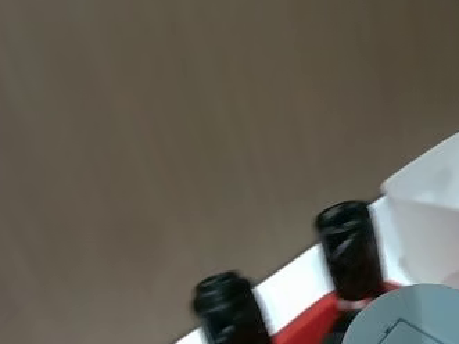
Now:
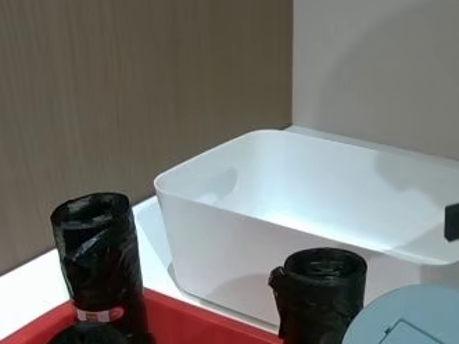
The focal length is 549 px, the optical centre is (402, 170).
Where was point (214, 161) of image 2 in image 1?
[431, 162]
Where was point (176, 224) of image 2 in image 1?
[406, 222]
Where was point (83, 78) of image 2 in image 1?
[316, 102]
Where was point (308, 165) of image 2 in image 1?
out of view
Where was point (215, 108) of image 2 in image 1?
[424, 112]
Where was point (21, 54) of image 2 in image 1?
[271, 91]
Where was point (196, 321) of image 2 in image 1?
hidden
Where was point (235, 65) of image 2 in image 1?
[437, 70]
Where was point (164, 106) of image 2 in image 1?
[381, 116]
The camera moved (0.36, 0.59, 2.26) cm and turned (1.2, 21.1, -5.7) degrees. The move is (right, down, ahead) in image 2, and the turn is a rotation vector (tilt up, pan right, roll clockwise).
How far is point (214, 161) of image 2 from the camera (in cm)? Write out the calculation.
Same point in image 1: (431, 162)
Lens distortion: small
With the camera's turn undone = (431, 162) rotated by (-1.2, -21.1, 5.7) degrees = (223, 166)
Shift in x = 223 − 214 = 9 px, too small to triangulate
Depth ≈ 57.2 cm
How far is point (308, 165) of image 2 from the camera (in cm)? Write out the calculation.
Same point in image 1: out of view, so can't triangulate
Depth ≈ 64.7 cm
